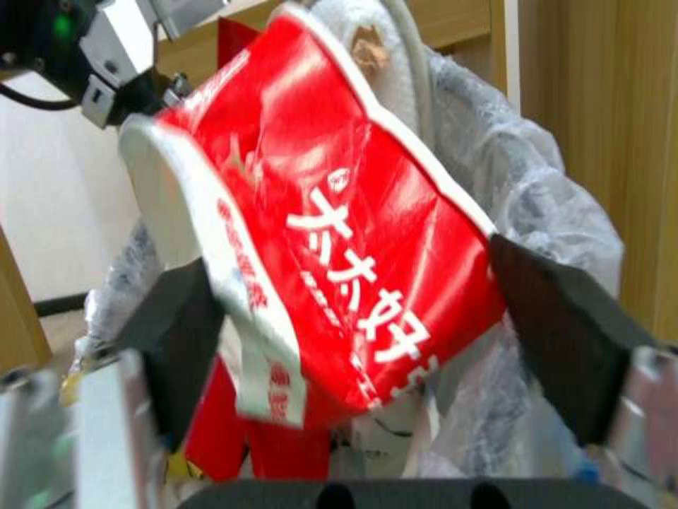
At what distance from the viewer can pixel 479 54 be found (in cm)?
42.7

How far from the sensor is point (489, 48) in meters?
0.423

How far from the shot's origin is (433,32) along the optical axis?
1.396ft

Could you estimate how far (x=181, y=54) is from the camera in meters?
0.485

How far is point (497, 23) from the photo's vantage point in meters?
0.412
